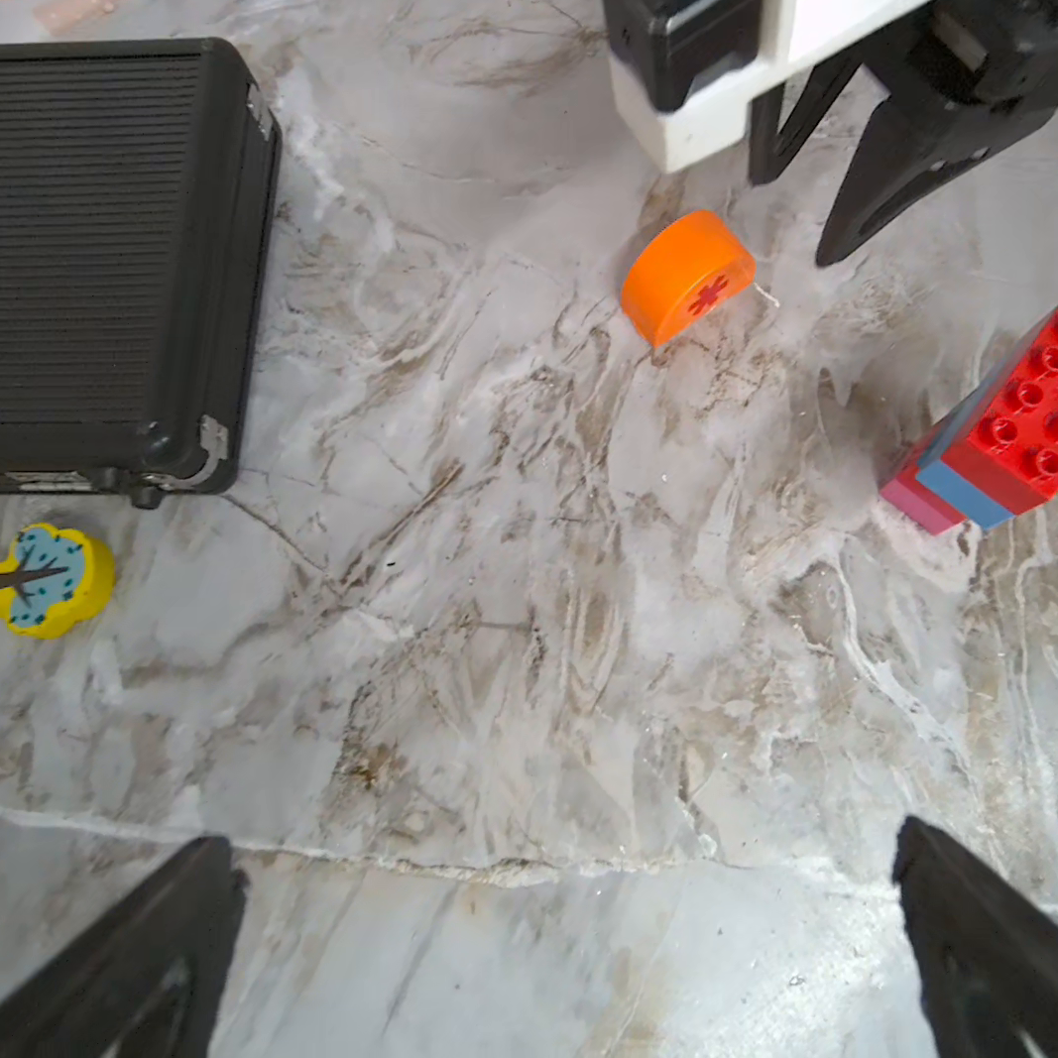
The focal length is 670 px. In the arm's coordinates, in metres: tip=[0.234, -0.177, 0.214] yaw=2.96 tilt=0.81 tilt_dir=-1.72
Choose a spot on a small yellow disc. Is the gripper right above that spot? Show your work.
Small yellow disc: pixel (44, 579)
Going straight down, the gripper lands at: (581, 782)
Offset right in the image ~ -0.250 m
Offset up in the image ~ 0.082 m
Image right, in the arm's axes = (cos(yaw), sin(yaw)) = (cos(2.96), sin(2.96)) = (-0.984, 0.181)
Image up, in the arm's axes = (-sin(yaw), cos(yaw)) = (-0.181, -0.984)
Move = offset right * image right + offset up * image up = -0.250 * (-0.984, 0.181) + 0.082 * (-0.181, -0.984) = (0.231, -0.126) m
Goal = tip + move = (0.234, -0.177) + (0.231, -0.126) = (0.465, -0.303) m
Distance to move = sqrt(0.231**2 + (-0.126)**2) = 0.263 m
Lined up (within 0.02 m)? 0.263 >= 0.02, so no
